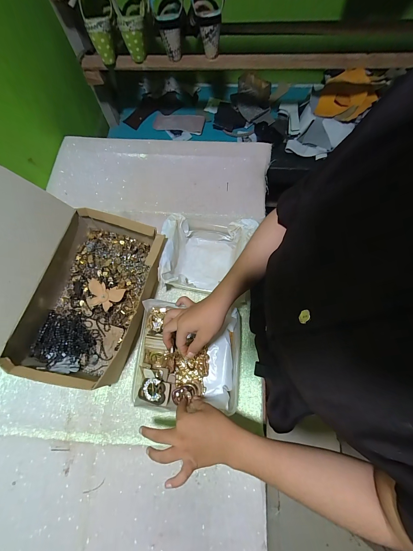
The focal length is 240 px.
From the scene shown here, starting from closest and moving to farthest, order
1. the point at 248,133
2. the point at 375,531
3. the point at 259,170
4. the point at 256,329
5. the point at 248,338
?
the point at 375,531, the point at 256,329, the point at 248,338, the point at 259,170, the point at 248,133

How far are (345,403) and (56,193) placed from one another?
2.448ft

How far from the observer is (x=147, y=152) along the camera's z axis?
2.205 ft

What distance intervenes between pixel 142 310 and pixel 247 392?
275mm

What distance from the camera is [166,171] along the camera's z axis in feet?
2.173

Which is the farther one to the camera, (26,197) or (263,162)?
(263,162)

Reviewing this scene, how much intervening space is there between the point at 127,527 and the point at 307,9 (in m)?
1.352

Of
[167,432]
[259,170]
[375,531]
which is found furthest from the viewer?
[259,170]

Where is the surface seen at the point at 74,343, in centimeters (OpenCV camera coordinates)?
(-26.9, 13.7, 48.0)

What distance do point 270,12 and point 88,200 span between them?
2.307ft

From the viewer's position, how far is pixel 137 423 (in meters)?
0.473

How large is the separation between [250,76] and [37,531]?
52.96 inches

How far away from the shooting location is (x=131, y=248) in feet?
1.807

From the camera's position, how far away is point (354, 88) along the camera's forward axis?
2.438 feet

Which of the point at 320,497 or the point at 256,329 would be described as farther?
the point at 256,329

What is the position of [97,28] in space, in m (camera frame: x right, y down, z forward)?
(-0.245, -0.553, 0.530)

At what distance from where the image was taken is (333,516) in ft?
0.893

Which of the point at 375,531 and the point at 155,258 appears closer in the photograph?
the point at 375,531

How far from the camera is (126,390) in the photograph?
496mm

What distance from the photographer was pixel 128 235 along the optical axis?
56.7cm

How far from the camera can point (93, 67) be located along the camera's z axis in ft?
2.077

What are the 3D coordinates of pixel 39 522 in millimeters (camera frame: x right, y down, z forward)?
(-300, 444, 426)

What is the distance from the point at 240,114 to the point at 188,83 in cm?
23.7
